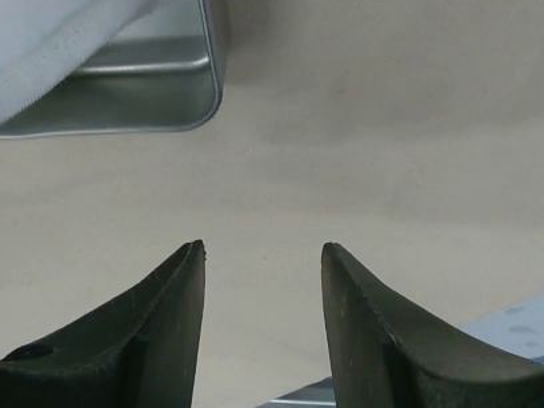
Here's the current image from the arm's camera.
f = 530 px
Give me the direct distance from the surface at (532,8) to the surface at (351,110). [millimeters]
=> 56 millimeters.
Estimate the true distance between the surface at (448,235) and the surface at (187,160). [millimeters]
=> 109 millimeters.
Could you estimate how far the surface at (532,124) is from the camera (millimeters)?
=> 167 millimeters.
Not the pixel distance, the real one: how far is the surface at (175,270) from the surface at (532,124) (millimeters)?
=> 122 millimeters.
